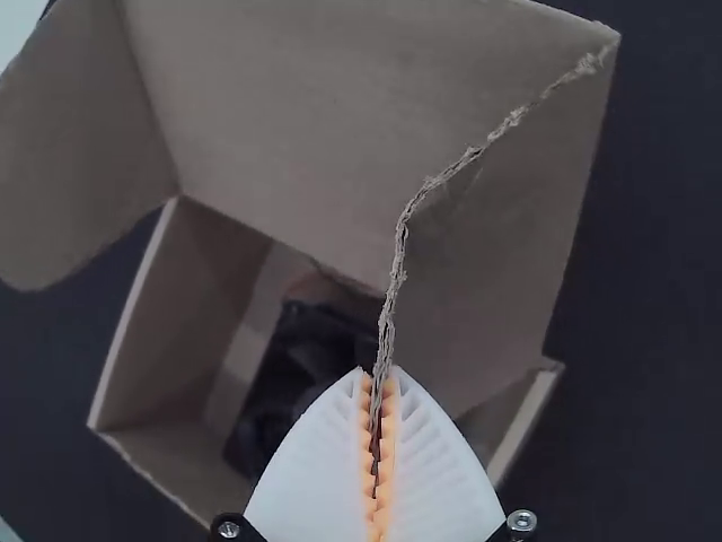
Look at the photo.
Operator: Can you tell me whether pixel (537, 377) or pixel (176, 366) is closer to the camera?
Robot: Going with pixel (537, 377).
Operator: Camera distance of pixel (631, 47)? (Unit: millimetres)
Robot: It's about 282 mm away.
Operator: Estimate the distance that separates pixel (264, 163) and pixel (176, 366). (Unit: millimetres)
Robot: I get 135 mm.
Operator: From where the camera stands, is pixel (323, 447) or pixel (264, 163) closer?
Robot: Should be pixel (323, 447).
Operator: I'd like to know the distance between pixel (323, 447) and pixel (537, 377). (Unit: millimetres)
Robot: About 98 mm.
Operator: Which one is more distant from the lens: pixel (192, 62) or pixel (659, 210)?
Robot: Pixel (659, 210).
